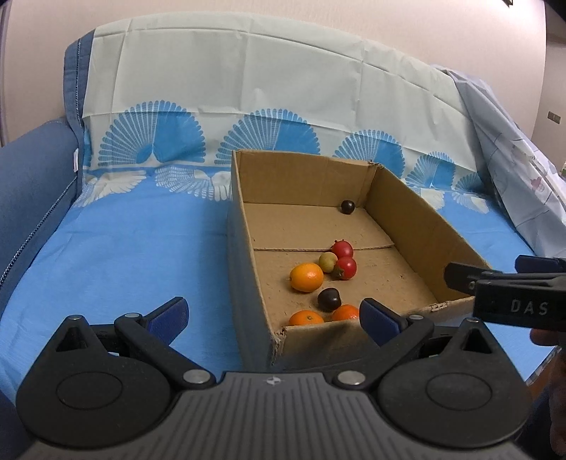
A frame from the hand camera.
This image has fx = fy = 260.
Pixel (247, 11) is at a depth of 22 inches.
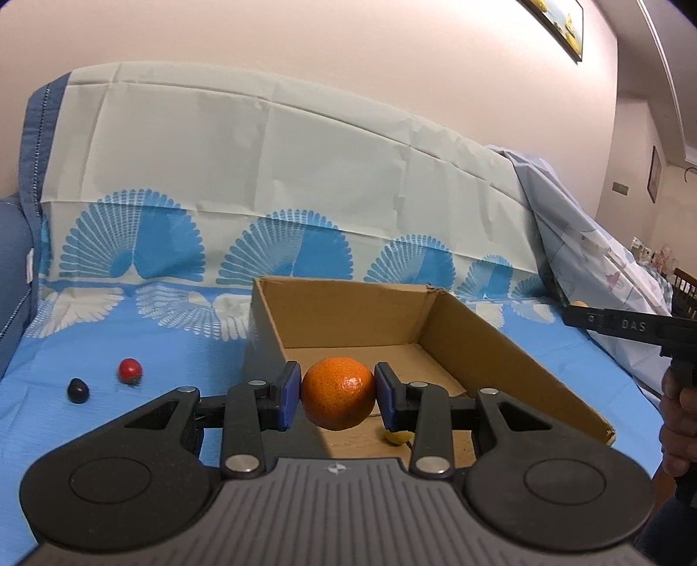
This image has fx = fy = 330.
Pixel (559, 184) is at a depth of 38 inches.
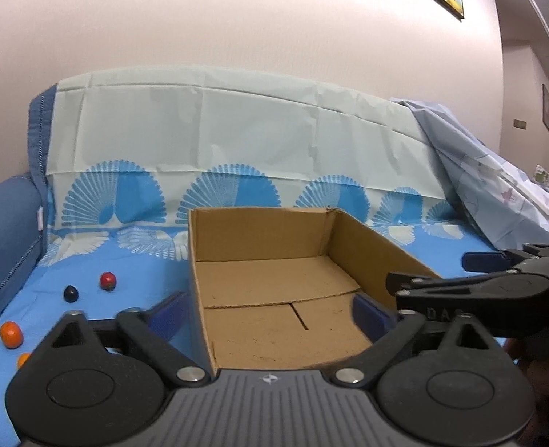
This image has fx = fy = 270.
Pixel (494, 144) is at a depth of 54 inches.
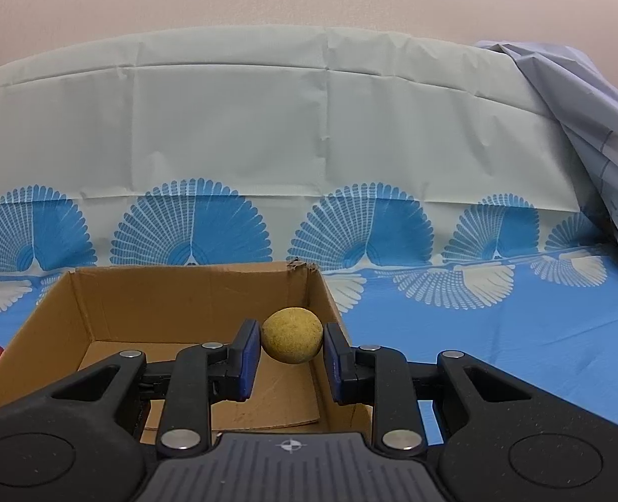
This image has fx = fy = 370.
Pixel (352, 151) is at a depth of 25 inches.
